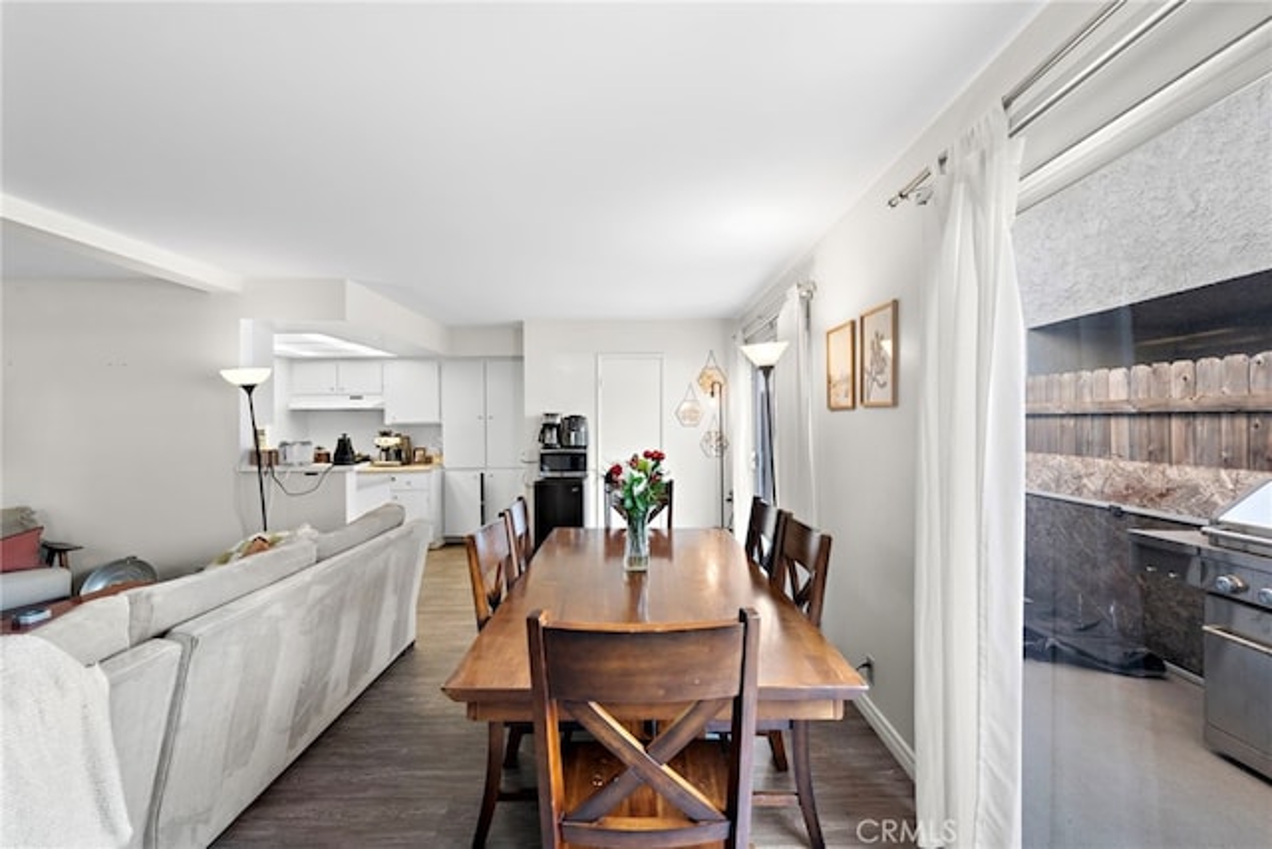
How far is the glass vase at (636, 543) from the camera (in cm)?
235.2
